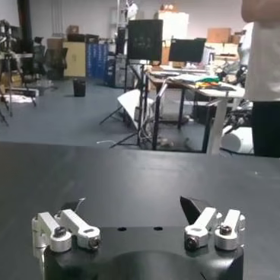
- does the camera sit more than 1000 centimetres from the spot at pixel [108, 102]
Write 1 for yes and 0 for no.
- 0
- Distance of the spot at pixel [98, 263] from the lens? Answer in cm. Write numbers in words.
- thirteen centimetres
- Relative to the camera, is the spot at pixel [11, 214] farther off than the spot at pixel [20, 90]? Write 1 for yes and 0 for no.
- 0
